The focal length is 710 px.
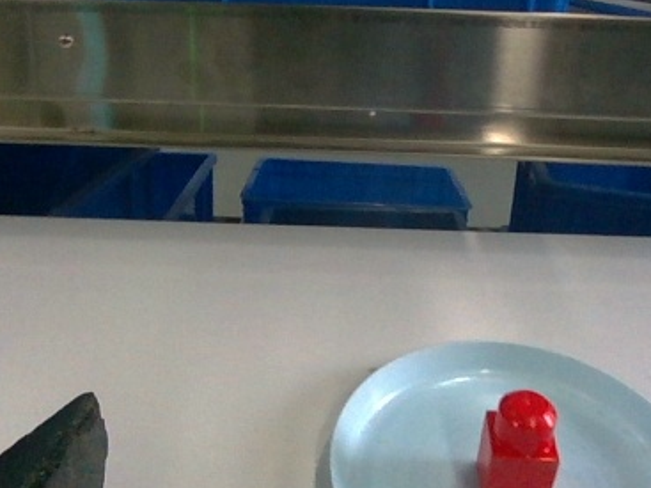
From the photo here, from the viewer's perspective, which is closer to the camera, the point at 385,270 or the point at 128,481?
the point at 128,481

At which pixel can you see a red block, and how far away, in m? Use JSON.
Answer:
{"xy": [518, 453], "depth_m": 0.318}

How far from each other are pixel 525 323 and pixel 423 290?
7.5 cm

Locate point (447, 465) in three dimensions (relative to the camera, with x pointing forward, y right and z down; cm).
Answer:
(35.6, 6.2, 11.3)

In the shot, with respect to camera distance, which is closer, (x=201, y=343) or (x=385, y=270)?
(x=201, y=343)

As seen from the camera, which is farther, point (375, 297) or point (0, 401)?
point (375, 297)

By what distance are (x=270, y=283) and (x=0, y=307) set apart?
0.181m

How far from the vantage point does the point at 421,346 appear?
1.459 ft

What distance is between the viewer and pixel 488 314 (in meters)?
0.480

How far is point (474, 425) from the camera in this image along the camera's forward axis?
0.381 metres

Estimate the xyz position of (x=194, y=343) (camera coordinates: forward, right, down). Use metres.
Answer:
(0.444, -0.083, 0.063)

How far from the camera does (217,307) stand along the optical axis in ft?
1.568

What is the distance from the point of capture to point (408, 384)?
0.405 meters

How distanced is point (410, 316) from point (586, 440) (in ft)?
0.473

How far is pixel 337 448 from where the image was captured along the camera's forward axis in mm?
359

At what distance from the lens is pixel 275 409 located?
394 mm

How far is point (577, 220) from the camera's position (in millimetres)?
814

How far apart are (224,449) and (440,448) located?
4.46 inches
